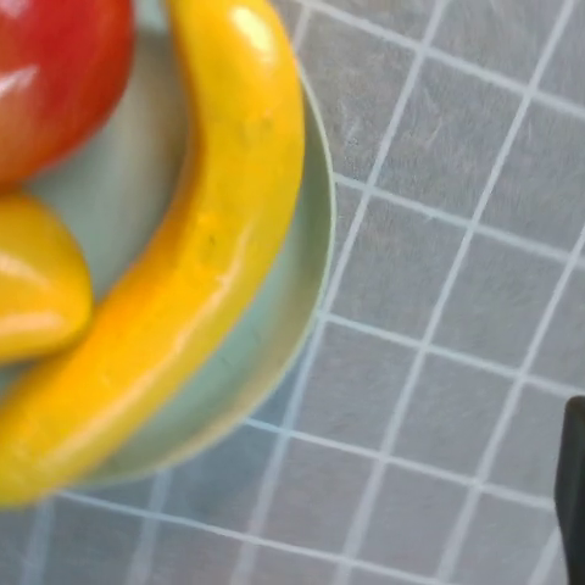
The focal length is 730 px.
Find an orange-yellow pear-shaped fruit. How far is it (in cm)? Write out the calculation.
Location: (14, 285)
Endpoints: (23, 196), (23, 358)
Size in the image = 358 - 196 = 162 px
Real size ~ 5.2 cm
Distance = focal length * real size / size in the image = 730 * 5.2 / 162 = 23.4 cm
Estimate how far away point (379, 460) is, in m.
0.31
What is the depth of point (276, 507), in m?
0.31
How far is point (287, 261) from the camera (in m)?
0.27
